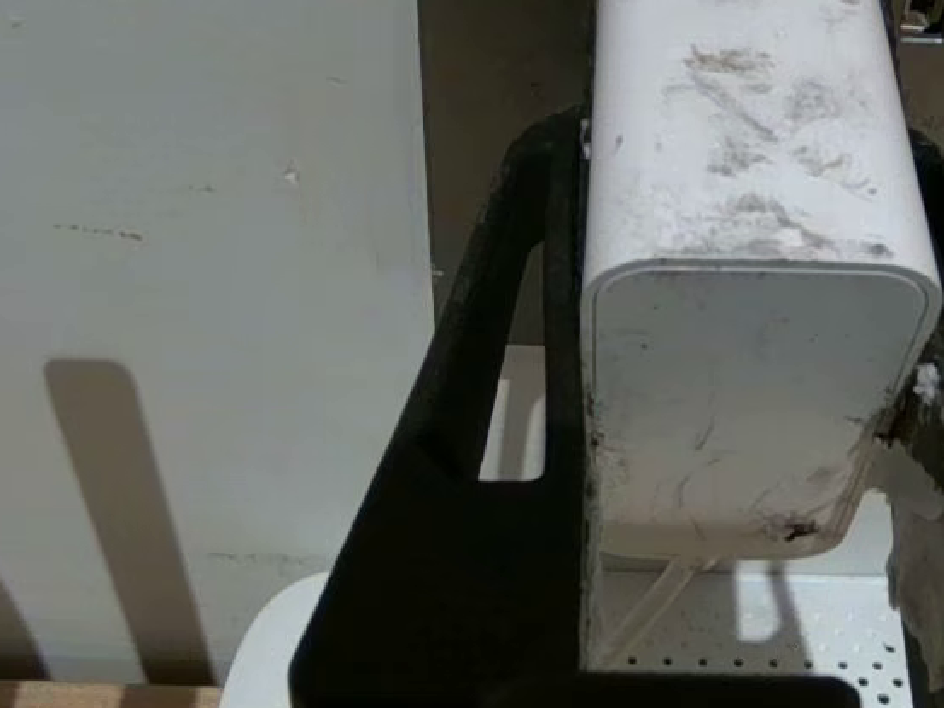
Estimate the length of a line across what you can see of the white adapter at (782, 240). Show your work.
True size ≈ 3.0 cm
Edges: (584, 240), (931, 240)
Size in the image = 931 − 584 = 347 px
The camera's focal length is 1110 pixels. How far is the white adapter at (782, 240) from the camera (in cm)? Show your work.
Depth = focal length × true size / size in the image = 1110 × 3.0 / 347 = 9.6 cm
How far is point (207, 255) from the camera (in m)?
0.16
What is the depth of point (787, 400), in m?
0.11
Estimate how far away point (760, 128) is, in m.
0.10
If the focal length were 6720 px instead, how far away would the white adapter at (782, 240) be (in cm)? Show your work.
Depth = focal length × true size / size in the image = 6720 × 3.0 / 347 = 58.1 cm
